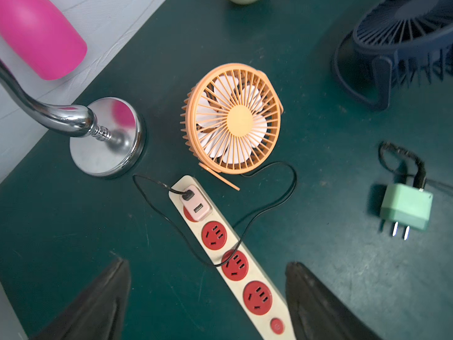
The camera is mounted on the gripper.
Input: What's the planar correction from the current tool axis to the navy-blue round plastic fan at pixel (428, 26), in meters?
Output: 0.24 right / 0.10 up
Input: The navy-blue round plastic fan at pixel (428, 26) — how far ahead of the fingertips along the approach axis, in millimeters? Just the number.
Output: 195
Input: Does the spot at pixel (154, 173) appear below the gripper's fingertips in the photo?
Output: no
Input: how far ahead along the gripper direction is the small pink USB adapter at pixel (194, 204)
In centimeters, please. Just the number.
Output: 18
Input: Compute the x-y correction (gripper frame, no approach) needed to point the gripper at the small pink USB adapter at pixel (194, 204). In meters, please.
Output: 0.02 left / 0.11 down
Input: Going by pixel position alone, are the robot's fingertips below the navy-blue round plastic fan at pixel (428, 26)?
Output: yes
